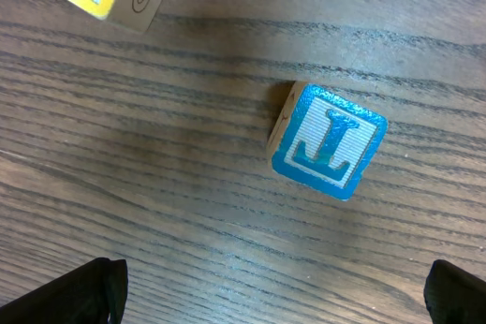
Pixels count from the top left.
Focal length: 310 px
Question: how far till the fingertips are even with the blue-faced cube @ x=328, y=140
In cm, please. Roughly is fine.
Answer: About 2 cm

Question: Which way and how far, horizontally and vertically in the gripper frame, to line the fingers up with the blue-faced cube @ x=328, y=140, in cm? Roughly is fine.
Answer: 2 cm right and 4 cm up

